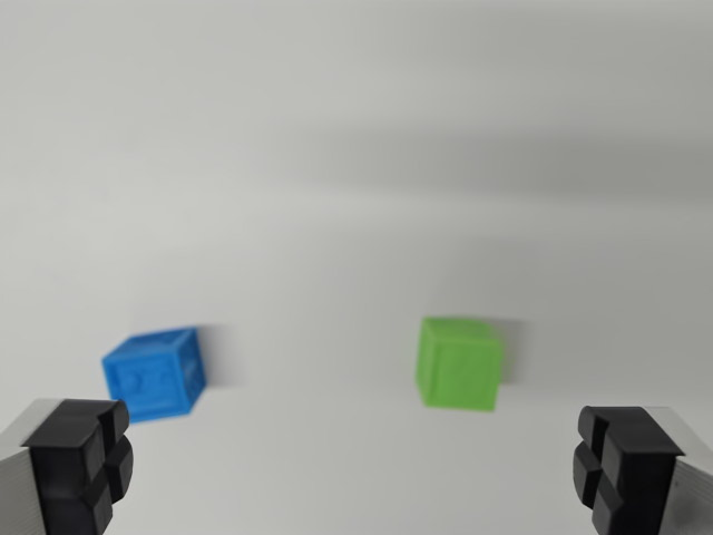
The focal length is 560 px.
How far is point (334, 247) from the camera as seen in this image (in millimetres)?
451

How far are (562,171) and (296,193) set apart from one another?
20.8cm

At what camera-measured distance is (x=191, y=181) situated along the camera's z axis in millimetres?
436

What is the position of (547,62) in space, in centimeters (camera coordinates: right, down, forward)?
(13.7, -15.5, 42.7)

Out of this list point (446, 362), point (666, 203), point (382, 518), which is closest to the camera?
point (446, 362)

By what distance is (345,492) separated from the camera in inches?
19.22

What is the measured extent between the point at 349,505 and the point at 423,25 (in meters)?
0.40

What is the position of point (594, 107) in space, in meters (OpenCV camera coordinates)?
(0.175, -0.124, 0.435)

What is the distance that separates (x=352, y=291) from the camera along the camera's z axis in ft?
1.50

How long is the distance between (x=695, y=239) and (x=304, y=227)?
1.031 ft

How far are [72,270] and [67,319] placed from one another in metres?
0.04

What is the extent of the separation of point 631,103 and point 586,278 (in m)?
0.14

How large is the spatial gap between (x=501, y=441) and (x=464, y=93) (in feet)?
0.95

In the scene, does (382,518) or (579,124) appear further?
(382,518)

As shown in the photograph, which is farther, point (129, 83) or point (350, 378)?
point (350, 378)

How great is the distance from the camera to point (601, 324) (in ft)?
1.54

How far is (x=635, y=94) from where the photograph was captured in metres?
0.43

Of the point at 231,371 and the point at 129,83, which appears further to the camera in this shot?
the point at 231,371

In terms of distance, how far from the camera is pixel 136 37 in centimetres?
41.3

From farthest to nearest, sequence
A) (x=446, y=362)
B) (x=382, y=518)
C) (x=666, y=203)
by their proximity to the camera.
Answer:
(x=382, y=518)
(x=666, y=203)
(x=446, y=362)

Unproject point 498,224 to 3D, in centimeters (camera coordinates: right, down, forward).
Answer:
(10.7, -3.6, 45.1)

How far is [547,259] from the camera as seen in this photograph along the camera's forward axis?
0.46 meters

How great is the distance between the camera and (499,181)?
444mm
